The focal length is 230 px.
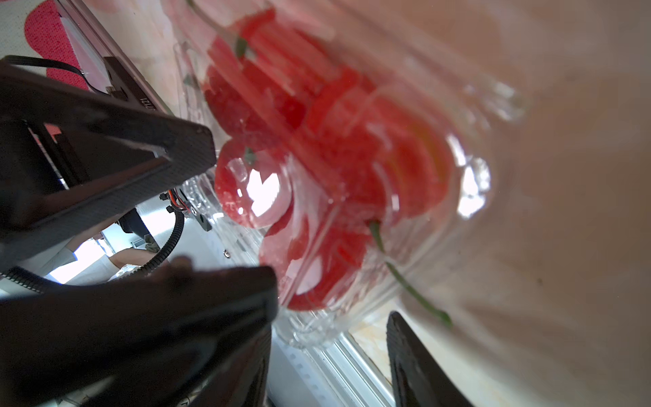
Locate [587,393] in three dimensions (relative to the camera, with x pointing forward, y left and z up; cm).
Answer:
(6.6, -7.6, -5.3)

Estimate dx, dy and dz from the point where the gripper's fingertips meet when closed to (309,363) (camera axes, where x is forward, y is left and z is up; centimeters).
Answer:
(10.4, 1.5, -8.3)

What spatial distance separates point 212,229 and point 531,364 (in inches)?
9.59

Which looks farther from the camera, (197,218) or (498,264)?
(197,218)

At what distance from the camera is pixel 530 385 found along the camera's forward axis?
7.6cm

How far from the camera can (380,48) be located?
6.5 cm

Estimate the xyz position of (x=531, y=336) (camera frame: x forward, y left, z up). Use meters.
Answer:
(0.070, -0.063, -0.039)

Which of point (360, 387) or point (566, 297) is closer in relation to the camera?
point (566, 297)

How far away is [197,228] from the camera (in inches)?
10.41

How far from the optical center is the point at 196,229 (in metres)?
0.273

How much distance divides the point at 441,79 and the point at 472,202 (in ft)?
0.109

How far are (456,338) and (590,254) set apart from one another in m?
0.053

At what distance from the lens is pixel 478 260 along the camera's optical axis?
72mm

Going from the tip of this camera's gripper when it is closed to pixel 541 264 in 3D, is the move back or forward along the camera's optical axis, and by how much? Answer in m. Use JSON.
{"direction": "back", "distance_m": 0.034}

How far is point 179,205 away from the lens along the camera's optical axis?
0.264m

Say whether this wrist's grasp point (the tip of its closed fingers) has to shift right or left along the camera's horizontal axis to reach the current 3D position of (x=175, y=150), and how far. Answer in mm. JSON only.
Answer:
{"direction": "left", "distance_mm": 52}

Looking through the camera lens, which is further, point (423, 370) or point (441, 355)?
point (441, 355)

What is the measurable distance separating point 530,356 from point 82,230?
0.145 meters

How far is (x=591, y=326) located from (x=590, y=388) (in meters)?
0.021

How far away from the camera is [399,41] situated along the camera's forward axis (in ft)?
0.202

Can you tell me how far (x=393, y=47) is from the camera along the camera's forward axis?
0.063 m

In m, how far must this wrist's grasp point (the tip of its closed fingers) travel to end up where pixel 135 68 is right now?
0.265

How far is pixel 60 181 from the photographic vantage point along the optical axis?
0.171 metres

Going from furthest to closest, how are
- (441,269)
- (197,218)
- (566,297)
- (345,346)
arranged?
(197,218), (345,346), (441,269), (566,297)

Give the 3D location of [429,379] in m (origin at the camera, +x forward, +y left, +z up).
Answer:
(0.065, -0.029, -0.048)

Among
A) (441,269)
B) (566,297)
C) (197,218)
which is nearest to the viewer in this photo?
(566,297)

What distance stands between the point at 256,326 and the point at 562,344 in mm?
86
